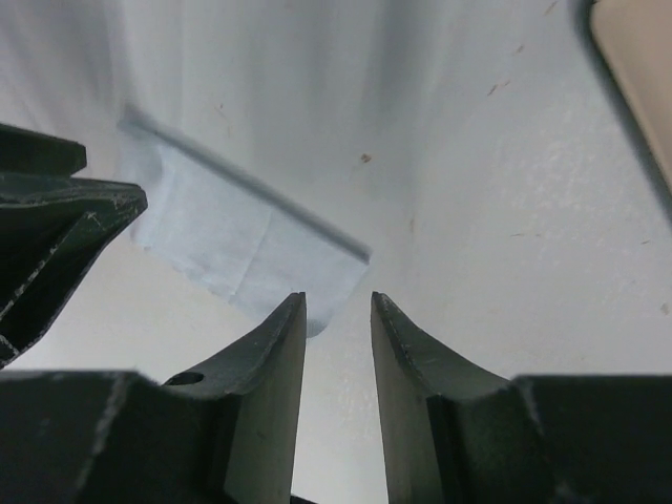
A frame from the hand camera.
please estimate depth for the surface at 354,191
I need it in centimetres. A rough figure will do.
19 cm.
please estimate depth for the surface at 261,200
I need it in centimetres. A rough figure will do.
21 cm.
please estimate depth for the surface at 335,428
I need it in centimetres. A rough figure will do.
26 cm.
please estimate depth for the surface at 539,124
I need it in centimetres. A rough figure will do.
16 cm.
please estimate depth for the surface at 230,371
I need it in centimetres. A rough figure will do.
8 cm.
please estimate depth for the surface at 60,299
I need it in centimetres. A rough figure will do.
16 cm.
